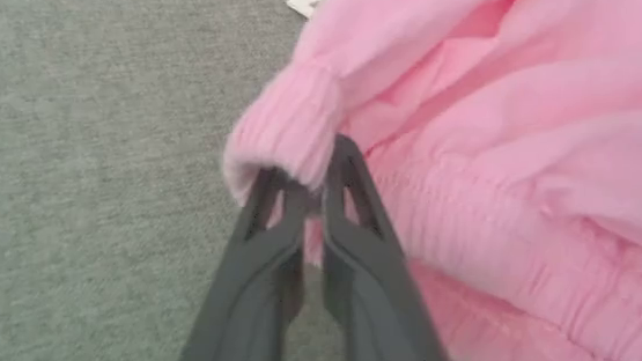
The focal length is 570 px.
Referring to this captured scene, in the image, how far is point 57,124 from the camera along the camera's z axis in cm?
13.5

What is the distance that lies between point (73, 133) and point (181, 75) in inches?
1.20

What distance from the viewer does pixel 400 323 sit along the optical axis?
0.221 ft

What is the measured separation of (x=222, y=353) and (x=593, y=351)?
7.4cm

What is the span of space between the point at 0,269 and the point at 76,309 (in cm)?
1.7

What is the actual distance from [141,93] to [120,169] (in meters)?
0.023

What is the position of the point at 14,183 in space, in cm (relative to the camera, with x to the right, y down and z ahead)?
(-6.6, 0.1, 12.6)

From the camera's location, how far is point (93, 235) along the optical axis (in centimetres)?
12.4

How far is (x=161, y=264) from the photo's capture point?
12.4cm

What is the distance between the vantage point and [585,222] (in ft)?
0.370

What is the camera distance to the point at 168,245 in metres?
0.126

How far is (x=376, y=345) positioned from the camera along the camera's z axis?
6.7cm

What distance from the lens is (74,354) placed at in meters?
0.113

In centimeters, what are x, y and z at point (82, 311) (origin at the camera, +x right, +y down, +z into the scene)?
(-4.6, 2.5, 11.6)

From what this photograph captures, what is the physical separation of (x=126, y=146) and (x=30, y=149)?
21 millimetres

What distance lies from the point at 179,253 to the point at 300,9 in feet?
0.280

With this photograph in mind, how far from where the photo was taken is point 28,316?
11.4 cm

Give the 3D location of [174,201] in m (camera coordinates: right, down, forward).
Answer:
(-0.033, 0.005, 0.131)
